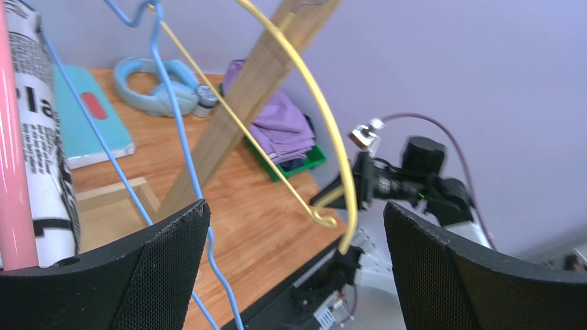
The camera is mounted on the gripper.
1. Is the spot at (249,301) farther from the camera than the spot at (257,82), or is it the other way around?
spot at (249,301)
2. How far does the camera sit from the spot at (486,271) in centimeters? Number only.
6.8
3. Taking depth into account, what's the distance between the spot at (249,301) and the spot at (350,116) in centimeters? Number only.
60.9
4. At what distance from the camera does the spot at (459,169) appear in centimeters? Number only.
79.0
